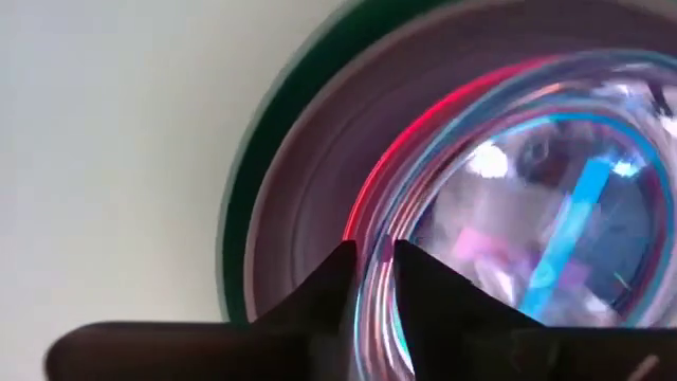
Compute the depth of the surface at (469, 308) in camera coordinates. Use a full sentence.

In this image, the depth of the surface at (469, 308) is roughly 6.3 centimetres.

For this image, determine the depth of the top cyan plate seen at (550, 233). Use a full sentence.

Along the camera's viewing axis, the top cyan plate seen at (550, 233) is 14.5 centimetres out.

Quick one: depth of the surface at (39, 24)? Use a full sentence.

The distance between the lens and the surface at (39, 24) is 11.8 centimetres.

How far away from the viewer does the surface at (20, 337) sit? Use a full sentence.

The camera is separated from the surface at (20, 337) by 15.4 centimetres.

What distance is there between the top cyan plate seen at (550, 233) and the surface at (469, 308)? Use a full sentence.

The estimated distance from the surface at (469, 308) to the top cyan plate seen at (550, 233) is 10.4 centimetres.

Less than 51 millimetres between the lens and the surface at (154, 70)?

No

